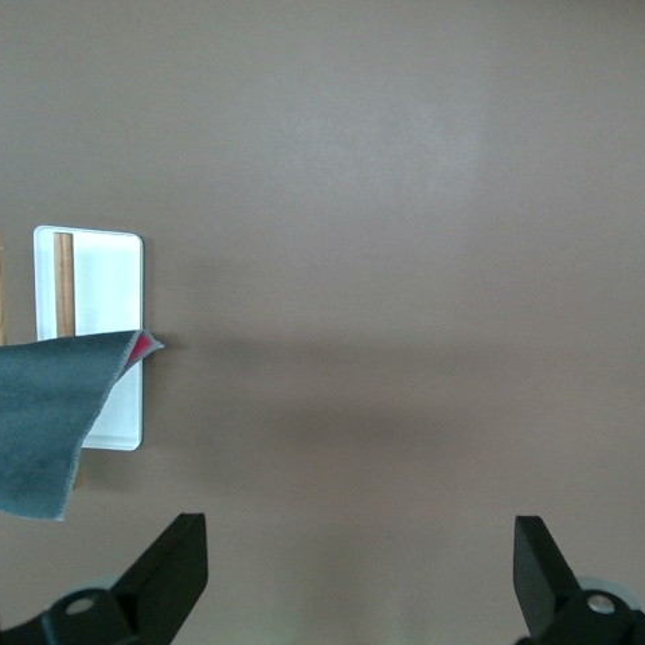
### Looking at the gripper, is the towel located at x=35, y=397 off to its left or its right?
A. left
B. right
A

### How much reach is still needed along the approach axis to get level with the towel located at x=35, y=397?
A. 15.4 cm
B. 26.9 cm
B

